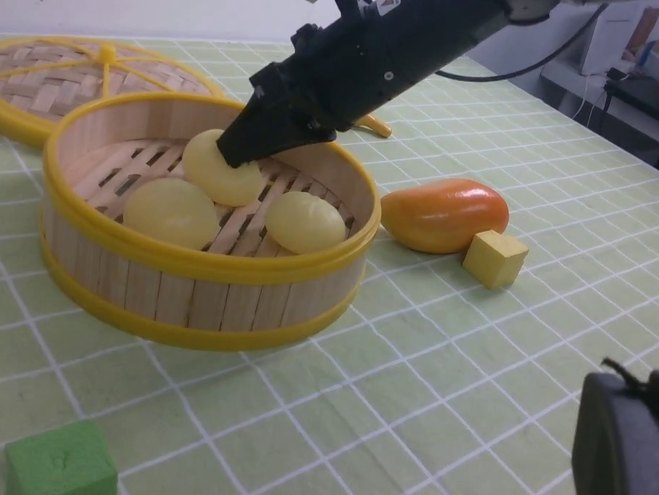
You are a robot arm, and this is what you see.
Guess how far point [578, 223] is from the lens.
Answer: Depth: 69.5 centimeters.
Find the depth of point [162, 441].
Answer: Estimated at 33.5 centimeters.
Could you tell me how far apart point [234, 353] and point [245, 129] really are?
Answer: Looks like 15.1 centimeters.
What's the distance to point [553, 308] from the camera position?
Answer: I'd estimate 53.5 centimeters.
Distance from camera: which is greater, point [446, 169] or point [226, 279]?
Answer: Point [446, 169] is further away.
